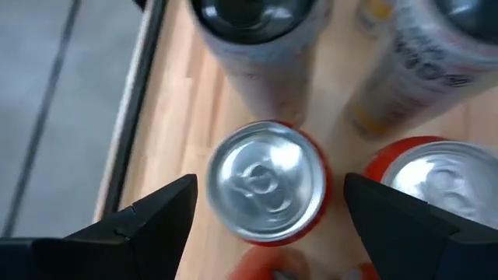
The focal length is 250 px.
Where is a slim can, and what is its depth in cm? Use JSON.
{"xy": [441, 170], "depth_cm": 10.3}
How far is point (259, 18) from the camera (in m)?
0.09
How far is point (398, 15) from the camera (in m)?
0.10
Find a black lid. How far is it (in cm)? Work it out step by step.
Location: (247, 22)
Edges: (201, 22), (300, 22)
Size in pixels = 300 - 201 = 99 px
True size ≈ 3.9 cm
Distance from the camera = focal length * true size / size in pixels = 250 * 3.9 / 99 = 9.8 cm
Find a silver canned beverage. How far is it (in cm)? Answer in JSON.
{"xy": [260, 32], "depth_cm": 9.5}
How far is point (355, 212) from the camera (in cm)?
9.8
